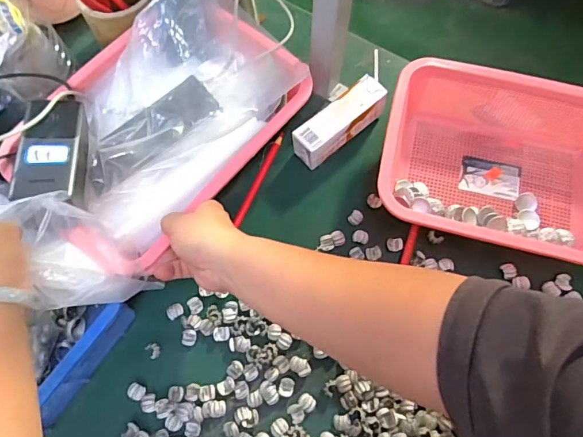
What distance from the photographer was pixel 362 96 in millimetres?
505

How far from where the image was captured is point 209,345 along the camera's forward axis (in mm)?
473

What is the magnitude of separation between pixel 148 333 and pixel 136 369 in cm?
3.7

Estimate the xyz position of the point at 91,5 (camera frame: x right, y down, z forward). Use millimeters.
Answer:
(-231, -245, 501)

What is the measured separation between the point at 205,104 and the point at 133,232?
0.15 m

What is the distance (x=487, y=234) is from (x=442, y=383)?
0.20m

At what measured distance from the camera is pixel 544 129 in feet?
1.63

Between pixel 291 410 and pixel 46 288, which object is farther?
pixel 291 410

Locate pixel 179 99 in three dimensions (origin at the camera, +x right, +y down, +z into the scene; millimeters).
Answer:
(-112, -120, 443)

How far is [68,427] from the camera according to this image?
0.45m

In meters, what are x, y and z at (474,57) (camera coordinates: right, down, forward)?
(0.559, -0.492, 1.347)

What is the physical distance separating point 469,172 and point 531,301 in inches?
11.05

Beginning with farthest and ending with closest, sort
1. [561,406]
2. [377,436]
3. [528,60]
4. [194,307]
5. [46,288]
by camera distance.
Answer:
1. [528,60]
2. [194,307]
3. [377,436]
4. [46,288]
5. [561,406]

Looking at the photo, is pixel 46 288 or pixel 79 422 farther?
pixel 79 422

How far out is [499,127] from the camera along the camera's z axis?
1.668 feet

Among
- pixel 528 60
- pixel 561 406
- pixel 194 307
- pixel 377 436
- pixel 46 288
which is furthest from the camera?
pixel 528 60

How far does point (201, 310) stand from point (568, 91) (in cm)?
45.4

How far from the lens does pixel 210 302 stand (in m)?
0.48

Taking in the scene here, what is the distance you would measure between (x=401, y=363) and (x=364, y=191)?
0.842 ft

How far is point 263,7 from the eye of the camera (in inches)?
24.16

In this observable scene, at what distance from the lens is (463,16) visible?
55.02 inches

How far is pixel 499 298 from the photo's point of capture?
10.47 inches
